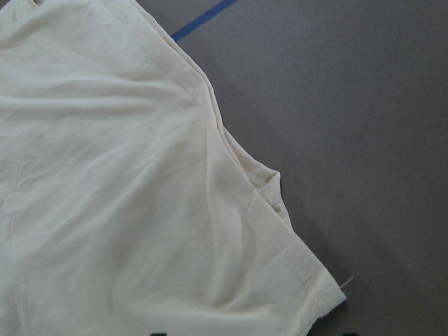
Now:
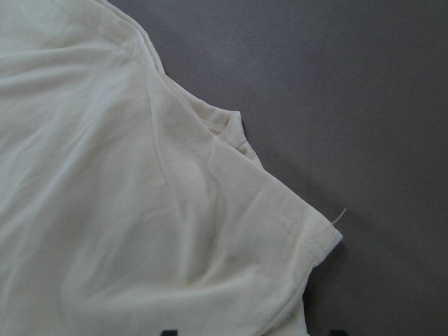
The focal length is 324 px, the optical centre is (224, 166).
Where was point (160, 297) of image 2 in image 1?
[191, 314]
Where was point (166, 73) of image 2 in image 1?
[222, 123]
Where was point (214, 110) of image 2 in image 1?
[258, 165]
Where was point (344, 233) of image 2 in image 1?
[347, 295]
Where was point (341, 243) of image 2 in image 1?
[344, 302]
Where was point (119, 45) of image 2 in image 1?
[186, 88]
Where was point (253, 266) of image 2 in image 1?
[270, 305]
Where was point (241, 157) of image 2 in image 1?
[275, 215]
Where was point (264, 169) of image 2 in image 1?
[292, 228]
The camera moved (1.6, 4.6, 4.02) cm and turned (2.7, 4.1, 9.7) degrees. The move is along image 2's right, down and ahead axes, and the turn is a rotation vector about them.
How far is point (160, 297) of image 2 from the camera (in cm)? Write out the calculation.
Match in image 1: (191, 314)
Lens distortion: small
With the camera's turn undone = (191, 314) rotated by (-2.7, -4.1, -9.7) degrees = (194, 340)
Parallax in y = 340 - 297 = 43 px
Pixels from centre = 340 - 166 = 174 px
Depth = (focal length * move down - pixels from centre * move ahead) / parallax = (324 * 4.6 - 174 * 4.02) / 43 = (1490.4 - 699.48) / 43 = 790.92 / 43 = 18.4 cm
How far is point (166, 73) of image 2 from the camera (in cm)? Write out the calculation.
Match in image 1: (222, 123)
Lens distortion: small
With the camera's turn undone = (222, 123) rotated by (-2.7, -4.1, -9.7) degrees = (193, 141)
Parallax in y = 141 - 73 = 68 px
Pixels from centre = 141 - 166 = -25 px
Depth = (focal length * move down - pixels from centre * move ahead) / parallax = (324 * 4.6 - (-25) * 4.02) / 68 = (1490.4 - (-100.5)) / 68 = 1590.9 / 68 = 23.4 cm
